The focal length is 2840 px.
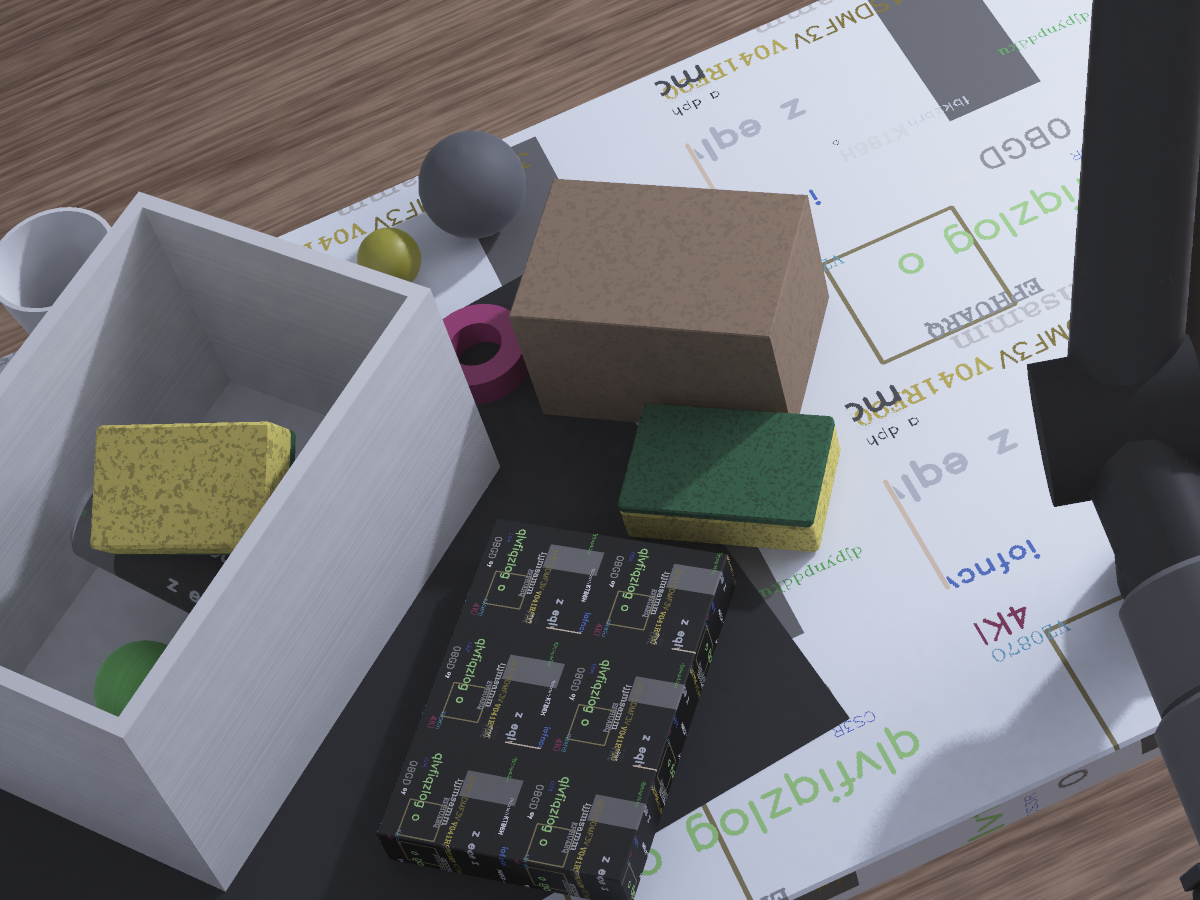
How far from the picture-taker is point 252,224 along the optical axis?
2.75 metres

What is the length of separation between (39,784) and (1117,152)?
76.7 centimetres

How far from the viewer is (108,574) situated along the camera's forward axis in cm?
167.6

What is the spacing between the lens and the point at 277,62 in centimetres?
286.6

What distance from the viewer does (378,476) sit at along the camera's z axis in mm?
1547

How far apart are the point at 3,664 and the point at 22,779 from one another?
0.09 m

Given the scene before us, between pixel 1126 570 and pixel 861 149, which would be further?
pixel 861 149

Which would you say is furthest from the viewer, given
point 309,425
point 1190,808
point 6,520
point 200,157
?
point 200,157

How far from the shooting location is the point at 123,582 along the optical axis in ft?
5.48

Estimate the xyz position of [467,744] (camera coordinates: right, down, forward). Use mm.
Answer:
(-71, 158, 1527)

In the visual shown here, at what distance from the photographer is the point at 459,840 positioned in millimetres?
1494

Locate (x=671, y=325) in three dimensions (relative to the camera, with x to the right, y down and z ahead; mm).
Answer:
(40, -69, 1581)

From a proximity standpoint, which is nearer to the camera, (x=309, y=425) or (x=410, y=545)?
(x=410, y=545)

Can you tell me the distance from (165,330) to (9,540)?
159 millimetres

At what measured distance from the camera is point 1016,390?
1.63m

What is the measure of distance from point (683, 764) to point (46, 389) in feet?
1.35

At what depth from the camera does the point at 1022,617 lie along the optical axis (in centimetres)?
154.2
